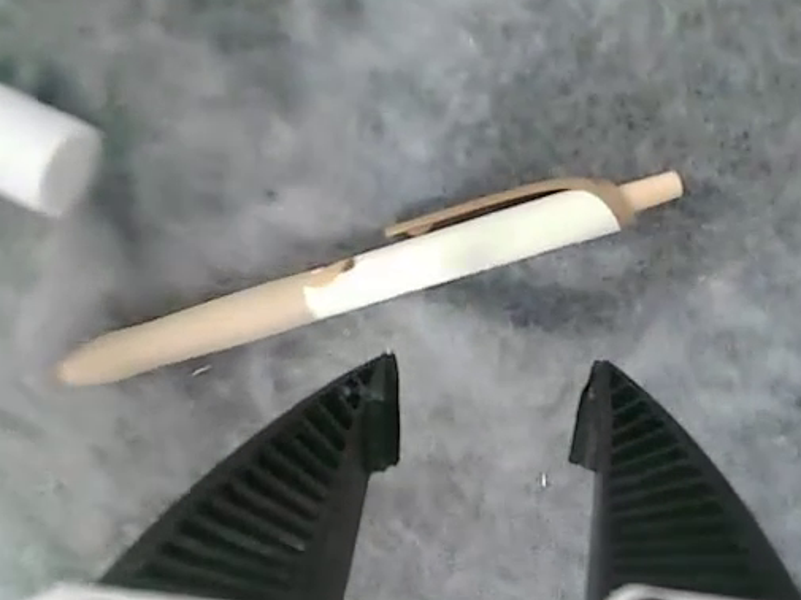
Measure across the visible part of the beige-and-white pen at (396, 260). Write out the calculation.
Actual size: about 15.1 cm
Edge pixels: (61, 360), (680, 176)
Apparent size = sqrt((680 - 61)^2 + (360 - 176)^2) = 646 px
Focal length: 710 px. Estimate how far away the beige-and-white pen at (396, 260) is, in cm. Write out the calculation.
Depth = focal length * actual size / apparent size = 710 * 15.1 / 646 = 16.6 cm
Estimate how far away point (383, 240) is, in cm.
15.9
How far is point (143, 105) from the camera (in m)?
0.16
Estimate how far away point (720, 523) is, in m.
0.09
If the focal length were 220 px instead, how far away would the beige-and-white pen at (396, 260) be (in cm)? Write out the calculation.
Depth = focal length * actual size / apparent size = 220 * 15.1 / 646 = 5.1 cm
